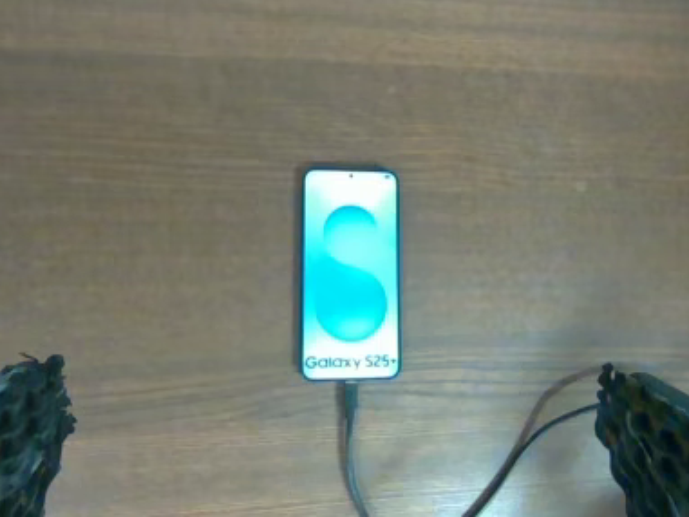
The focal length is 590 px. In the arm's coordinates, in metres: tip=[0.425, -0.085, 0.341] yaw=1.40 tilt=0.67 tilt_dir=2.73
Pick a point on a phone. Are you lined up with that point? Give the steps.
Phone: at (351, 225)
Spot straight below the gripper: (253, 326)
Offset right in the picture ≈ 0.071 m
Offset up in the picture ≈ 0.077 m
Picture right, in the arm's axes = (cos(yaw), sin(yaw)) = (cos(1.40), sin(1.40)) = (0.170, 0.985)
Picture up, in the arm's axes = (-sin(yaw), cos(yaw)) = (-0.985, 0.170)
Move = offset right × picture right + offset up × picture up = 0.071 × (0.170, 0.985) + 0.077 × (-0.985, 0.170) = (-0.064, 0.083) m
New position = tip + move = (0.425, -0.085) + (-0.064, 0.083) = (0.361, -0.002) m
Distance to move = √((-0.064)² + 0.083²) = 0.105 m
Lined up (within 0.02 m)? 0.105 ≥ 0.02, so no
